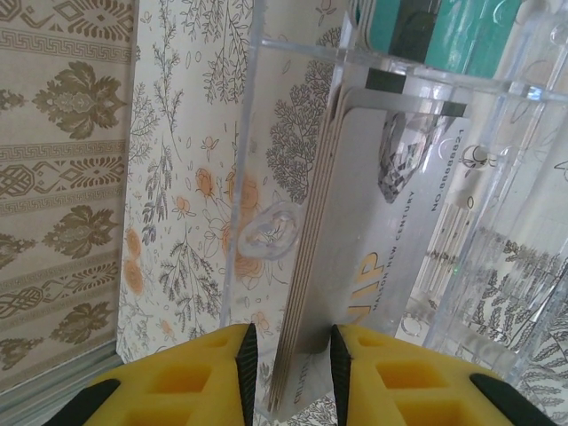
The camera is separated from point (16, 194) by 0.303 meters.
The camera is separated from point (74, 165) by 0.328 meters.
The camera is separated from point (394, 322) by 0.116 meters.
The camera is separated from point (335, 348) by 0.084 meters.
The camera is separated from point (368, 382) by 0.061 meters.
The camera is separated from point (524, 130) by 0.126 meters.
